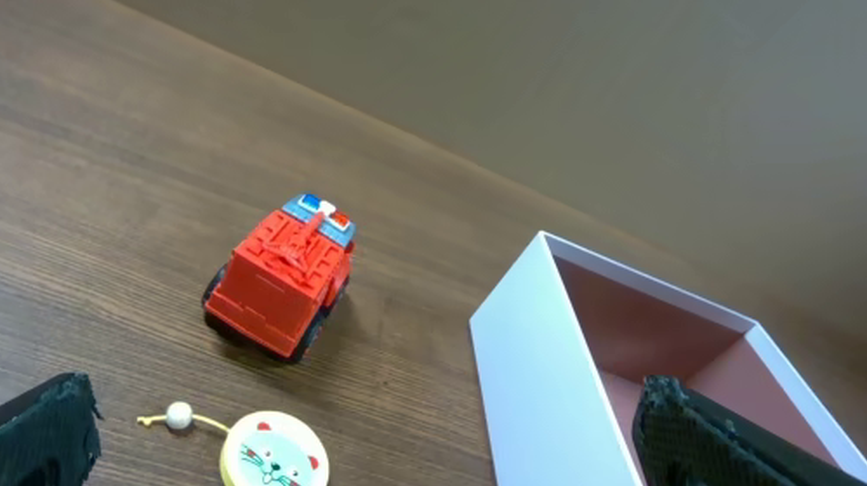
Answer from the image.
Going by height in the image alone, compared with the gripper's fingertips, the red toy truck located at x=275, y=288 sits higher.
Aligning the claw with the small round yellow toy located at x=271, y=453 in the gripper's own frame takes 4.3 cm to the left and 14.4 cm down.
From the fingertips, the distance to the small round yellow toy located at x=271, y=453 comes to 18.6 cm.
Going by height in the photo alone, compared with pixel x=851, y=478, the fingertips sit higher.
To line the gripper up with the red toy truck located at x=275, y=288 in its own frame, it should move 4.4 cm to the left and 8.4 cm down.
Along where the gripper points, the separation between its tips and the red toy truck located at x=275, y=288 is 15.3 cm.
